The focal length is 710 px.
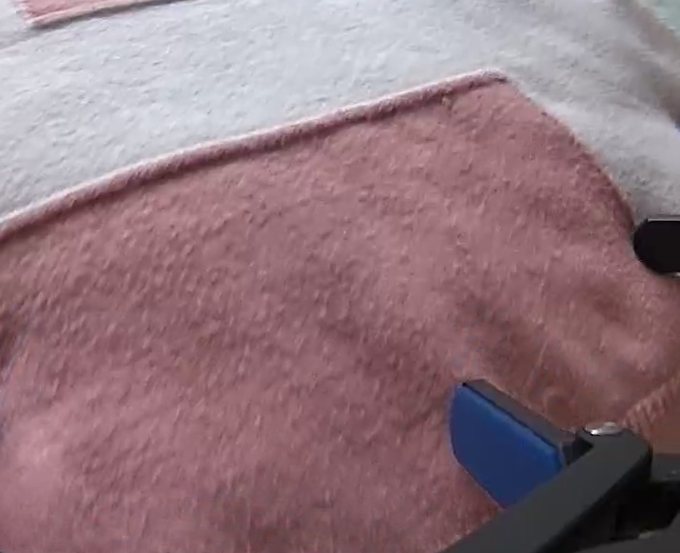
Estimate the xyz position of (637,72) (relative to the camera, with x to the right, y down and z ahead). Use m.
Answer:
(0.135, -0.086, 0.286)

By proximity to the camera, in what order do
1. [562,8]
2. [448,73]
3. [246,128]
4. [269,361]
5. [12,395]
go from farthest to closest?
1. [562,8]
2. [448,73]
3. [246,128]
4. [269,361]
5. [12,395]

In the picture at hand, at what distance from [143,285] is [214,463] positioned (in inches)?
1.83

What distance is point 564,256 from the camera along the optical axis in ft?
0.659

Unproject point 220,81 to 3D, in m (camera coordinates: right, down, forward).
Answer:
(-0.038, -0.063, 0.222)

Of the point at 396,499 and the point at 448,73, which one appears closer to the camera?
the point at 396,499

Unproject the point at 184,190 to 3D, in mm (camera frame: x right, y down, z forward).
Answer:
(-40, -22, 181)

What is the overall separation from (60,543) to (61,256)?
0.070 m

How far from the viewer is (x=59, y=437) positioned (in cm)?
13.2

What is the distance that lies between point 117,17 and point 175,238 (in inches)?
4.70

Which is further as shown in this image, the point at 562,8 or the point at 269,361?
the point at 562,8

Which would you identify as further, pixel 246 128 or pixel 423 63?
pixel 423 63

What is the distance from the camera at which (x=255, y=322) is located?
0.162 m

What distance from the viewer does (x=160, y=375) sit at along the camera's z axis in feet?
0.484

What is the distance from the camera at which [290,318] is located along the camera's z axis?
166 mm

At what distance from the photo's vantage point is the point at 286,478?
14.2 cm

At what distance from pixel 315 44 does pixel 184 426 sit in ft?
0.518

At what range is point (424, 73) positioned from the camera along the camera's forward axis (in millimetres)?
241

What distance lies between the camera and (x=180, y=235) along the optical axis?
0.563 feet

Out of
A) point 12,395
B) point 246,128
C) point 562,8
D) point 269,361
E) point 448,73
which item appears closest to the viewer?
point 12,395

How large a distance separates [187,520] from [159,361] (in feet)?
0.120

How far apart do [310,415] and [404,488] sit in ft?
0.086

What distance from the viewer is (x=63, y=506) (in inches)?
4.88
